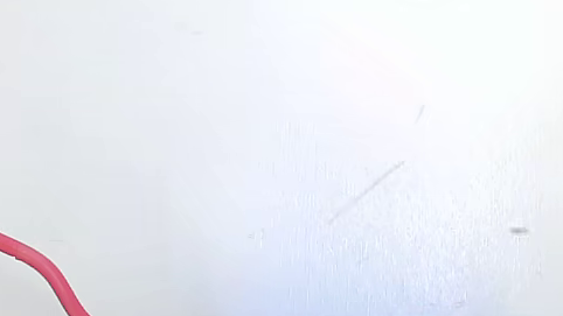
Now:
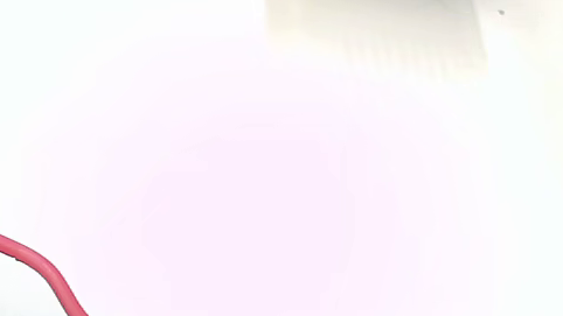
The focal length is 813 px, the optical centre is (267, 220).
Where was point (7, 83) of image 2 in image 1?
[320, 104]
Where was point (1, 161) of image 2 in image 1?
[334, 279]
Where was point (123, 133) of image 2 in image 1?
[545, 217]
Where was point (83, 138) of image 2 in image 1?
[481, 228]
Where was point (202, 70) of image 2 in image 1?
out of view
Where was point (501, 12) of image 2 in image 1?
out of view
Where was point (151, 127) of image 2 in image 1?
out of view
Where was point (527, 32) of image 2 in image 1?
out of view
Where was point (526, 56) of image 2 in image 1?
out of view
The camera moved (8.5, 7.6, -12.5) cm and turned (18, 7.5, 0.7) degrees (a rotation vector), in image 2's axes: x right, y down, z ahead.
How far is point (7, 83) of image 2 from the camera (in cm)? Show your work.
Match in image 1: (320, 104)
Lens distortion: too large to triangulate
Depth ~ 27.7 cm
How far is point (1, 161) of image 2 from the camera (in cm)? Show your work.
Match in image 1: (334, 279)
Lens distortion: too large to triangulate
Depth ~ 26.2 cm
